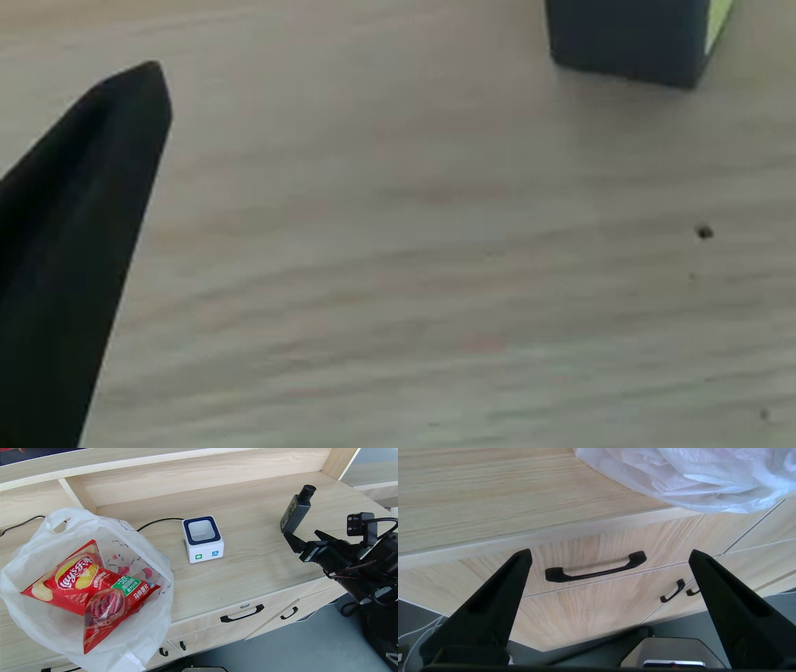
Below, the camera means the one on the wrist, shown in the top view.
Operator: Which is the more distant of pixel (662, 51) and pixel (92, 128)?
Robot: pixel (662, 51)
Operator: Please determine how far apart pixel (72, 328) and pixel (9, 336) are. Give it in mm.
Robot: 12
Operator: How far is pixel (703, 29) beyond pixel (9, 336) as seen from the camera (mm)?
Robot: 94
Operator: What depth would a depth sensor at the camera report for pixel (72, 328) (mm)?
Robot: 92
